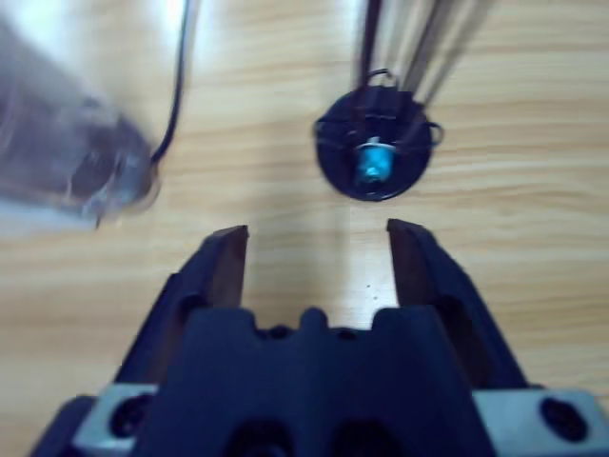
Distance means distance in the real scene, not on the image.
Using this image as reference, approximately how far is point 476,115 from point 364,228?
15.2cm

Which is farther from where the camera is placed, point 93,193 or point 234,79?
point 234,79

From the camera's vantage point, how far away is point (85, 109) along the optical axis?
199 millimetres

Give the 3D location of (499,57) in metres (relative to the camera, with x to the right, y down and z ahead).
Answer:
(0.182, -0.181, 0.272)

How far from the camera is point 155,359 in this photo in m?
0.060

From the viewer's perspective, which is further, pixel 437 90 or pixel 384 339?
pixel 437 90

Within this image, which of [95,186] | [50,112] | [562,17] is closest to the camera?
[50,112]

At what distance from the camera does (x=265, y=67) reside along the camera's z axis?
29.1 cm

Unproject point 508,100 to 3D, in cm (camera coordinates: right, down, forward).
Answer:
(18.8, -13.6, 26.8)

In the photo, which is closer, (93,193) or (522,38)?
(93,193)

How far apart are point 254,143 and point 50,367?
312 mm

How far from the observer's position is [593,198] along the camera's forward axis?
25.4 centimetres

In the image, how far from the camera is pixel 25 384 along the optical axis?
0.284 meters

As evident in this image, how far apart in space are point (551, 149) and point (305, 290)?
0.266 m

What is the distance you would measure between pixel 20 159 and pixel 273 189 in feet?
0.589

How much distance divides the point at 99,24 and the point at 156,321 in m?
0.418

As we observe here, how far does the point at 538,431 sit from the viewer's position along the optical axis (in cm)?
4.3

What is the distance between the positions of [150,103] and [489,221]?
0.360 meters

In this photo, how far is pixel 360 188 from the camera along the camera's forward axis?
265mm

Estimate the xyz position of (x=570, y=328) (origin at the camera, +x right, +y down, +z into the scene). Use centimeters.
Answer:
(23.0, 7.7, 24.6)

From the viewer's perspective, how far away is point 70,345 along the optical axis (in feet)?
0.931

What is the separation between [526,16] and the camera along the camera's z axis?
27.2cm

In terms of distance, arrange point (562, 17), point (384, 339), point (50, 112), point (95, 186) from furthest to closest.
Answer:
point (562, 17)
point (95, 186)
point (50, 112)
point (384, 339)
